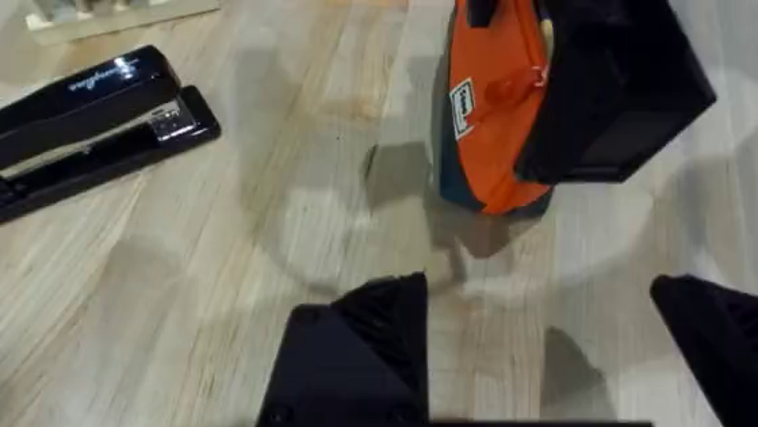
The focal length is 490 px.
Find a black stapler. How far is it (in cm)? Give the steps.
Position in the image: (115, 117)
Edge pixels: (71, 76), (112, 178)
Apparent size = √((112 − 71)² + (178 − 76)²) = 110 px
Real size ≈ 6.4 cm
Distance = focal length × real size ÷ apparent size = 490 × 6.4 ÷ 110 = 28.5 cm
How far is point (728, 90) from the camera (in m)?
0.424
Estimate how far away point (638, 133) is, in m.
0.168
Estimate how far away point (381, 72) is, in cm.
38.1
